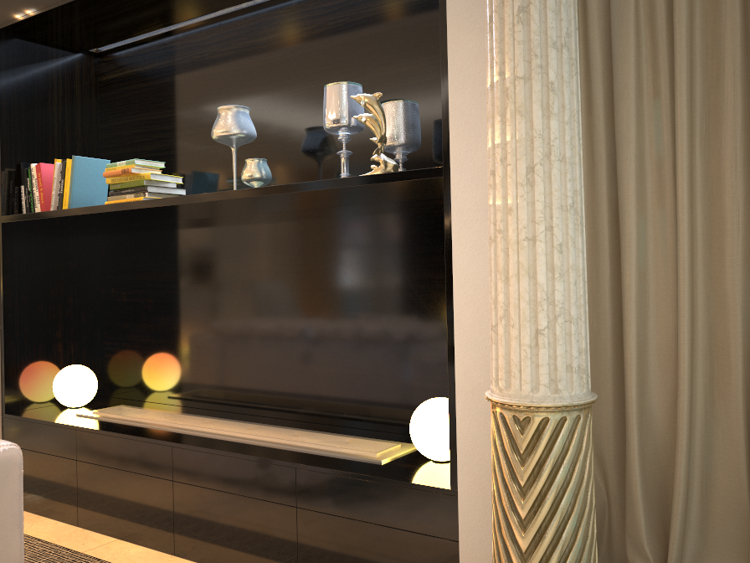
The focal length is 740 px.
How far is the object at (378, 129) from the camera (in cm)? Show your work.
Edge pixels: (364, 93), (383, 173)
Physical size ≈ 27.5 cm
Apparent size = √((383 - 364)² + (173 - 93)²) = 82 px
Depth = focal length · physical size / apparent size = 740 · 27.5 / 82 = 248.2 cm
